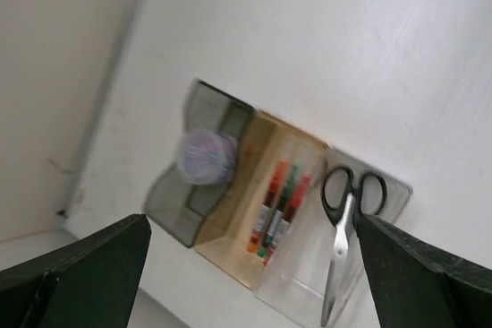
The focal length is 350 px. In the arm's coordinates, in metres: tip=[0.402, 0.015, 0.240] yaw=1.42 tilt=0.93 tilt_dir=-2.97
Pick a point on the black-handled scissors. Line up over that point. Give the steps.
Black-handled scissors: at (344, 215)
Where the gripper would land: (347, 194)
Gap right in the picture ≈ -0.002 m
Gap up in the picture ≈ -0.021 m
Picture right, in the arm's axes = (cos(yaw), sin(yaw)) = (cos(1.42), sin(1.42)) = (0.150, 0.989)
Picture up, in the arm's axes = (-sin(yaw), cos(yaw)) = (-0.989, 0.150)
Move = gap right · picture right + gap up · picture up = -0.002 · (0.150, 0.989) + (-0.021) · (-0.989, 0.150) = (0.020, -0.005) m
New position = tip + move = (0.402, 0.015) + (0.020, -0.005) = (0.422, 0.010) m
Length of the move = √(0.020² + (-0.005)²) = 0.021 m
Lined up to begin with (within 0.02 m)? 0.021 ≥ 0.02, so no
